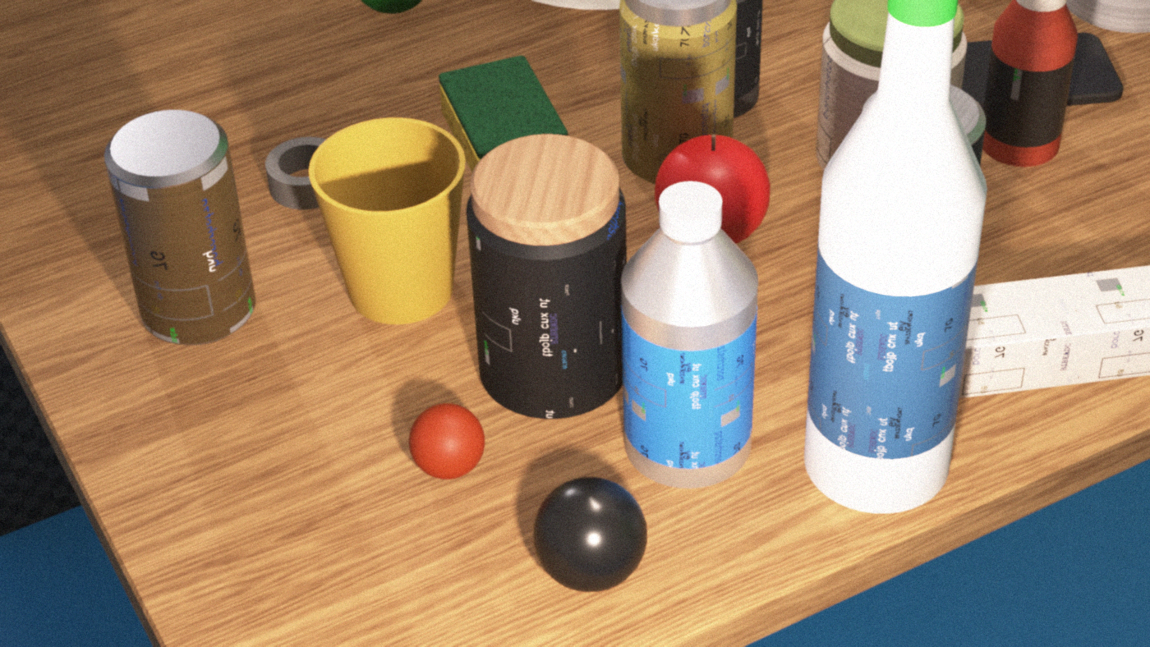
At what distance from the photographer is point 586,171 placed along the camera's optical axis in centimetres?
106.2

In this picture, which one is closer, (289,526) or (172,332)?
(289,526)

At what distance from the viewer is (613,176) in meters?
1.058

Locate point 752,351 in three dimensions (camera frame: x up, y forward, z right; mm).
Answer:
(-14, 1048, 89)

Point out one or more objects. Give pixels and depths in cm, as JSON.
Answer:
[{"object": "bottle", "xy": [894, 278], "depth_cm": 96.2}, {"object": "ball", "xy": [447, 441], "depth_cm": 106.9}]

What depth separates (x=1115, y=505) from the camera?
2.197 meters

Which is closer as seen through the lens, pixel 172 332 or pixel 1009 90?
pixel 172 332

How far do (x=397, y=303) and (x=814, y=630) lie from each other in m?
1.025

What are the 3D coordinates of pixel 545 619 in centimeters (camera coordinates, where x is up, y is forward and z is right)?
(-14.6, 102.5, -1.4)

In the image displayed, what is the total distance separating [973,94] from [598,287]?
369 mm

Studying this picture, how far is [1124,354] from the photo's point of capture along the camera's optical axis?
1.124 metres

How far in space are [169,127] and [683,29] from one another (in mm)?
294

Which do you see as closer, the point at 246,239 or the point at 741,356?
the point at 741,356

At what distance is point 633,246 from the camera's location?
1231 mm

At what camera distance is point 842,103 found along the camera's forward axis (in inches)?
48.04

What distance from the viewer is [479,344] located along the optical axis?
3.672ft

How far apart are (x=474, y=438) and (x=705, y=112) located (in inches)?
10.65

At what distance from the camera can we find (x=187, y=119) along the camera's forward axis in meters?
1.131
